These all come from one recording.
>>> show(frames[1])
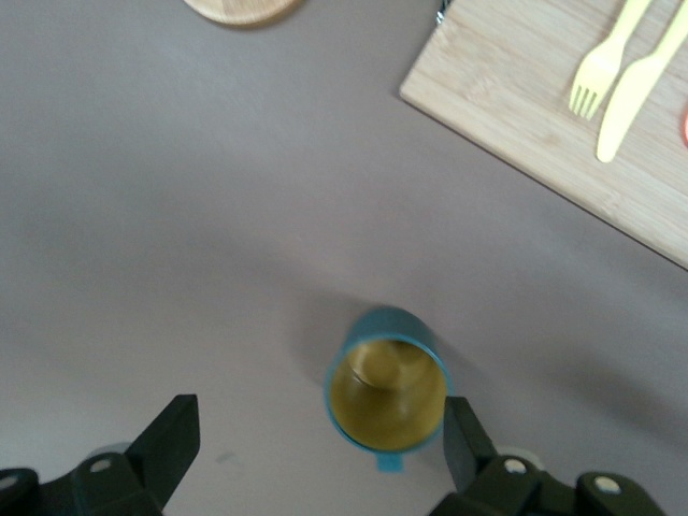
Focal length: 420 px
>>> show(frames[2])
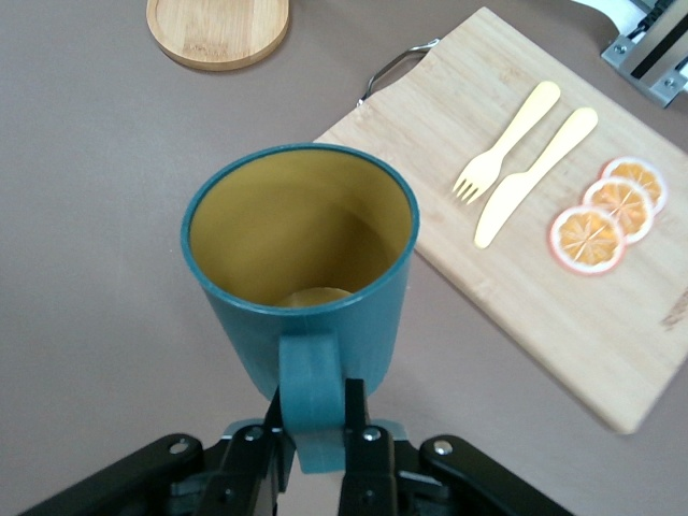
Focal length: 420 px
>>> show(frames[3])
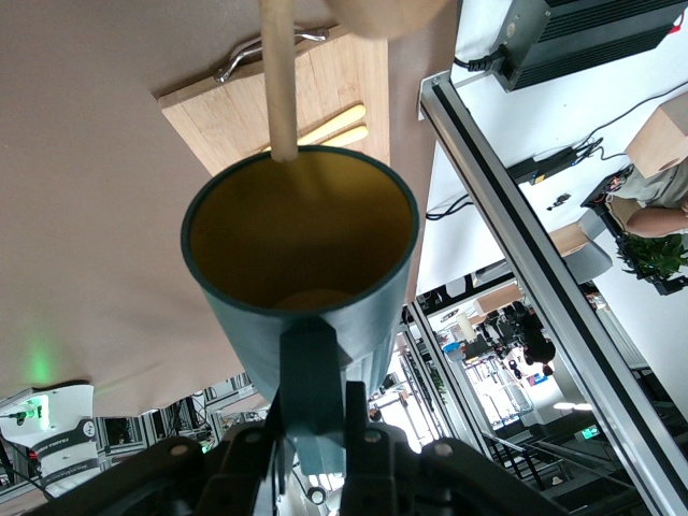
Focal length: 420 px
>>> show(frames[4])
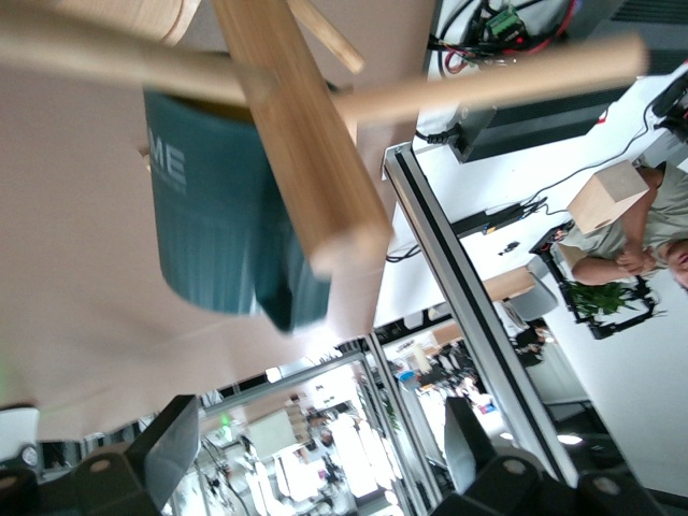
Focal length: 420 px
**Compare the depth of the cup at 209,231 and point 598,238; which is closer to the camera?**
The cup at 209,231.

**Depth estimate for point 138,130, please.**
408 millimetres.

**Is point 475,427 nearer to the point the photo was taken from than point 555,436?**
Yes.

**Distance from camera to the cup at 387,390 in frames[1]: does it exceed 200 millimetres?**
Yes.

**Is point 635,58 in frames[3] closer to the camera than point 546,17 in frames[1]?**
No.

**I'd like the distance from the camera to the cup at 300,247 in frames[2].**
201 millimetres.

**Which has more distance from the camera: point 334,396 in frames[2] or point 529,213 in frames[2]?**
Point 529,213 in frames[2].

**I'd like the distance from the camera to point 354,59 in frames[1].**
344 millimetres.

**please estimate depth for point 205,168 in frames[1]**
366 millimetres.

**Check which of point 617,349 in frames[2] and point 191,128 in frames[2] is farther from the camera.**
Point 191,128 in frames[2].

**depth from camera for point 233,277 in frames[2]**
185 millimetres.

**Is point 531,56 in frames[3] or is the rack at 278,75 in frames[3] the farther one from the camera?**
Point 531,56 in frames[3].

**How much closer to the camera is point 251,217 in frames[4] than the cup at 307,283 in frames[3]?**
65 millimetres.

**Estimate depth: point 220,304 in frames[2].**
127 millimetres.

